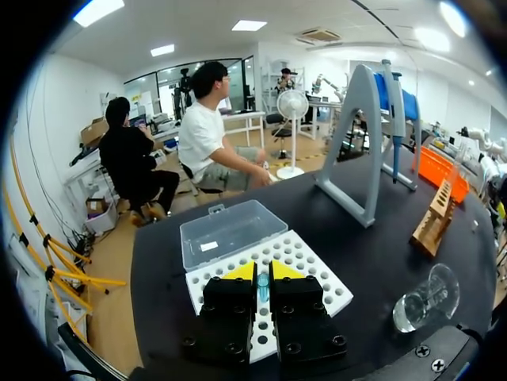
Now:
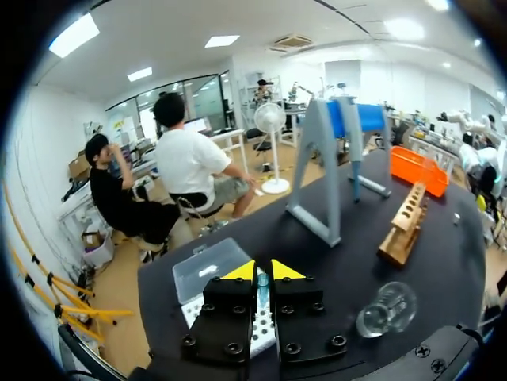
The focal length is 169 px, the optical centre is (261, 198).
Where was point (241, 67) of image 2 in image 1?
[266, 54]
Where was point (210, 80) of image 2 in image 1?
[233, 64]
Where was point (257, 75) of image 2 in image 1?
[282, 63]
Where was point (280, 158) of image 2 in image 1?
[297, 147]
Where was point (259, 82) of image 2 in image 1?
[283, 70]
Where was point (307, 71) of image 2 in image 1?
[333, 66]
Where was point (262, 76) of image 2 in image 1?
[287, 65]
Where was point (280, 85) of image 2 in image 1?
[303, 76]
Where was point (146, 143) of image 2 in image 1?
[163, 117]
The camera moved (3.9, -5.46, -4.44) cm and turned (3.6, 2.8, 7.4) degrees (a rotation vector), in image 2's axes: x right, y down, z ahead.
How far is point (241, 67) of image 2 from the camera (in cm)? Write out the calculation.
In image 1: (266, 54)
Lens distortion: too large to triangulate
Depth ≈ 361.1 cm
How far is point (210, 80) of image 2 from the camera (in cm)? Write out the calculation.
In image 1: (233, 64)
Lens distortion: too large to triangulate
Depth ≈ 449.5 cm
